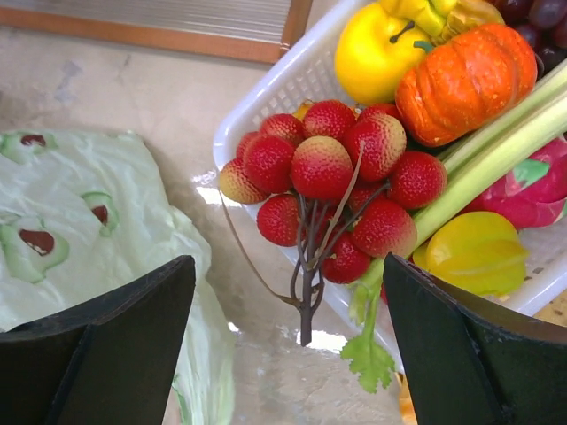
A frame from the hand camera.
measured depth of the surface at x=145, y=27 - 40.8 cm.
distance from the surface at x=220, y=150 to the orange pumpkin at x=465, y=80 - 18.4 cm.
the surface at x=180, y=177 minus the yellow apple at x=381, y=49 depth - 15.1 cm.
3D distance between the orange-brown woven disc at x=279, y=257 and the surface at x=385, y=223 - No orange-brown woven disc visible.
